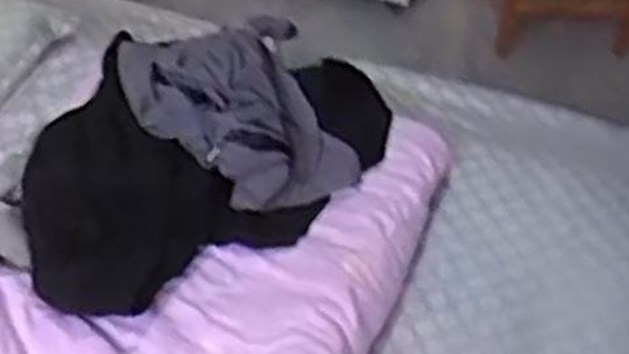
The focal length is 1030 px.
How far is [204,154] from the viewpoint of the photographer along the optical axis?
1.358 meters

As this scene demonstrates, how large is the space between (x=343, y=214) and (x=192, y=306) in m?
0.245

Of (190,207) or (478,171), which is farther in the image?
(478,171)

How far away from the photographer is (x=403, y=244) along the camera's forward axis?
4.502 feet

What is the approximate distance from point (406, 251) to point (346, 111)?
238mm

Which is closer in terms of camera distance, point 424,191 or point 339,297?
point 339,297

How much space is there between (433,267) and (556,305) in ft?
0.548

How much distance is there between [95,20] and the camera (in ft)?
6.020

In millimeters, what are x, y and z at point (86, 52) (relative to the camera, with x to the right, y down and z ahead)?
(-393, -214, 1742)

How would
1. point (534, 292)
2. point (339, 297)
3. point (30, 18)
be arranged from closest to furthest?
point (339, 297) < point (534, 292) < point (30, 18)

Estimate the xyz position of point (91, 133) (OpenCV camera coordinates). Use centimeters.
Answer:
(-31.2, -6.1, 142.0)

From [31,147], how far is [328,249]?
1.409ft

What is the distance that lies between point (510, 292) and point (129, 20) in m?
0.861

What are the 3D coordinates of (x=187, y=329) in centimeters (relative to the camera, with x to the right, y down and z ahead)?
(-15.3, 18.4, 124.2)

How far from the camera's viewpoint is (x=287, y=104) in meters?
1.447

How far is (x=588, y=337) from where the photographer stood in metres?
1.346

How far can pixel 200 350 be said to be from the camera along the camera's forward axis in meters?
1.217

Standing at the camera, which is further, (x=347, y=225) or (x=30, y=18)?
(x=30, y=18)

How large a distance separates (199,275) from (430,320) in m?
0.310

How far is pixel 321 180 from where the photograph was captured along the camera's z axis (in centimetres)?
142.0

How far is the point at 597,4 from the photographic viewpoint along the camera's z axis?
8.691 feet

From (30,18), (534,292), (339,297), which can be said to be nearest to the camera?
(339,297)

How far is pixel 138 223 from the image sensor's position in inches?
53.25
